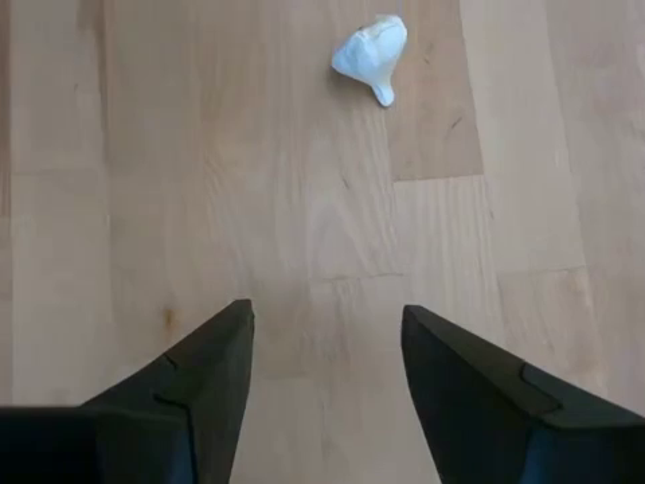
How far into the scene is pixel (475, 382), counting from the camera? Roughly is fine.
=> 7cm
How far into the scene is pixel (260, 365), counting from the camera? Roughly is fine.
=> 20cm
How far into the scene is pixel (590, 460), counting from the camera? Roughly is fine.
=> 5cm
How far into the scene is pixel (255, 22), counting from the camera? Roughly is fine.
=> 22cm
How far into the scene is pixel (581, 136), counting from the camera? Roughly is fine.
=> 24cm
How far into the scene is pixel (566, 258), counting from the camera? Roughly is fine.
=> 23cm
